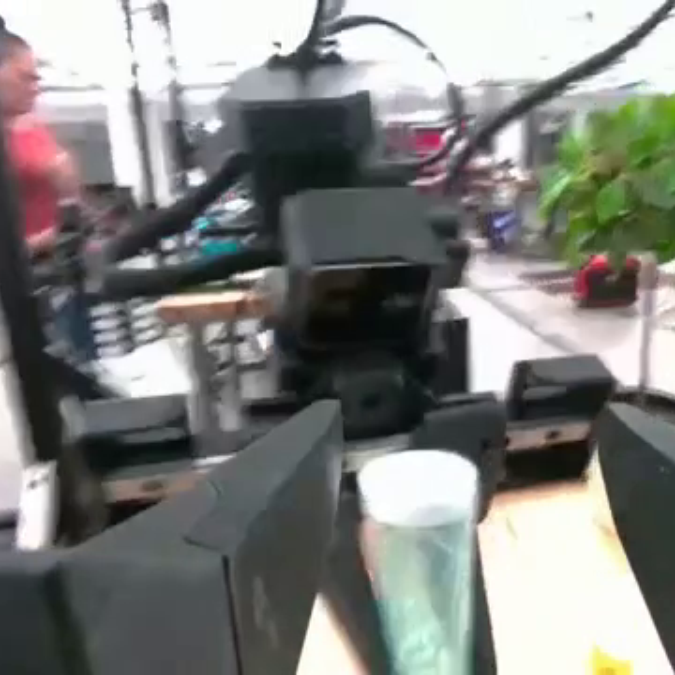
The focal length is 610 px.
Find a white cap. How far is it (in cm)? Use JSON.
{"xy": [419, 484], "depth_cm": 14.1}
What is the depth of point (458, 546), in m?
0.136
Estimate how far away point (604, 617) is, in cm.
47.8
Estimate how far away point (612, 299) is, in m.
4.675
